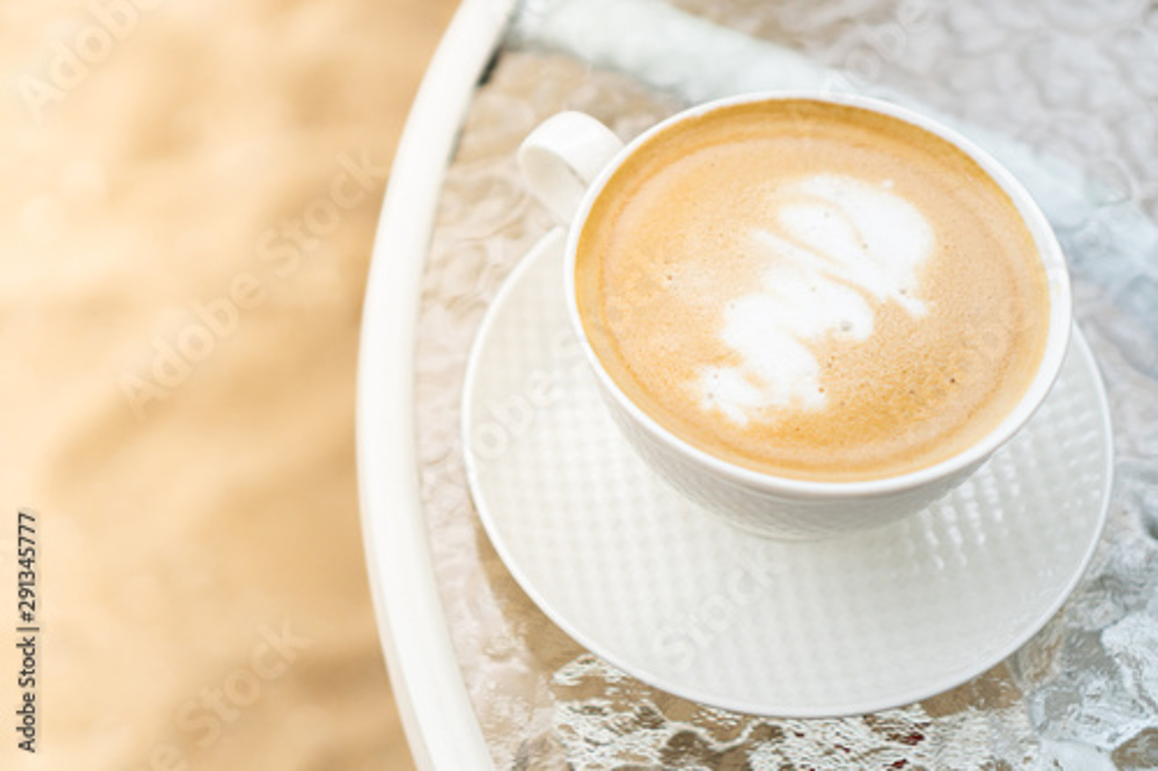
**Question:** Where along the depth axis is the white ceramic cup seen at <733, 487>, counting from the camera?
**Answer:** approx. 33.4 centimeters

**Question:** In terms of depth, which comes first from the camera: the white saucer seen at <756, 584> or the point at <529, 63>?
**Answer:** the white saucer seen at <756, 584>

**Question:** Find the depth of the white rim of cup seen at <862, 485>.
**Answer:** approx. 32.6 centimeters

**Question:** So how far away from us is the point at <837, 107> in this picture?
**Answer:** approx. 37.4 centimeters

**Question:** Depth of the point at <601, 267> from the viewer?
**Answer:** approx. 36.7 centimeters

